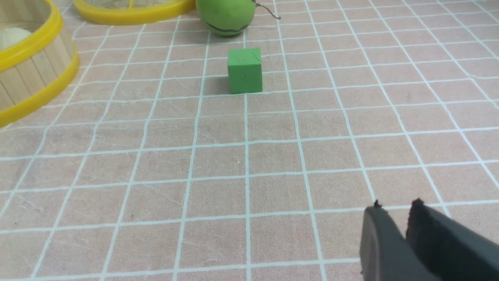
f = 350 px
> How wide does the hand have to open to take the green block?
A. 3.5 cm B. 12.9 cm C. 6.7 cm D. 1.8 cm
A
